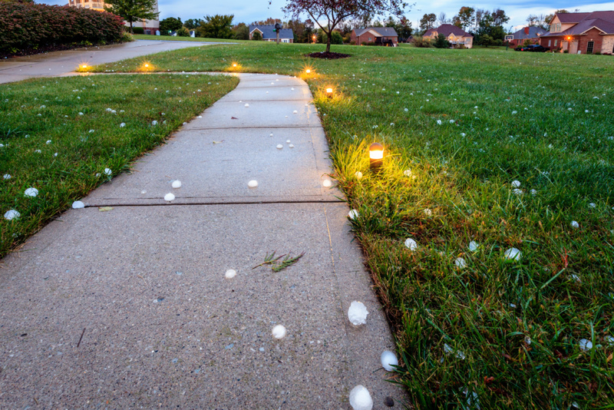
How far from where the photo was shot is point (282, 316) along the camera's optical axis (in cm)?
135

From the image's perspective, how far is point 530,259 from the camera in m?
1.56

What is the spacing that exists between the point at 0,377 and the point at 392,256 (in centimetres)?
159

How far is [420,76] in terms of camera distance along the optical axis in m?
8.45

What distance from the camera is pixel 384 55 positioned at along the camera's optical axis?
49.2ft

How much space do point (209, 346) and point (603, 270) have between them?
178 centimetres

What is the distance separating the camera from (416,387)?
1031mm

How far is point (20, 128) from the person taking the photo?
11.7 ft

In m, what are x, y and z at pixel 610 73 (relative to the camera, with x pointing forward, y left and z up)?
(9.16, -8.48, 3.68)

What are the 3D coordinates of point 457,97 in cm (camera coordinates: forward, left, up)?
(563, -259, 185)

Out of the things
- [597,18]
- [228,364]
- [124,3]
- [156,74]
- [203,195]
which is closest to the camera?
[228,364]

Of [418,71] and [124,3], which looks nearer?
[418,71]

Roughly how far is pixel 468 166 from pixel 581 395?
190 centimetres

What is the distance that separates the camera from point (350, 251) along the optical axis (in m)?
1.77

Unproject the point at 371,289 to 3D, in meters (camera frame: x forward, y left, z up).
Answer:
(1.51, -0.30, -0.39)

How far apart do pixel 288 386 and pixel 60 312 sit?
3.32ft

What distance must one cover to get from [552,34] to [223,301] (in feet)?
218

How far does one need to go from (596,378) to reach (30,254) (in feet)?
8.19

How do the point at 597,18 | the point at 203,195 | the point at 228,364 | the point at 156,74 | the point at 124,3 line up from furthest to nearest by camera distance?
the point at 597,18
the point at 124,3
the point at 156,74
the point at 203,195
the point at 228,364

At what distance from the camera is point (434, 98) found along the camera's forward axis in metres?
5.55

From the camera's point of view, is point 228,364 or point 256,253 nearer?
point 228,364

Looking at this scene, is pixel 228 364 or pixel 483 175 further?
pixel 483 175

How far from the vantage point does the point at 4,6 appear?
11719mm
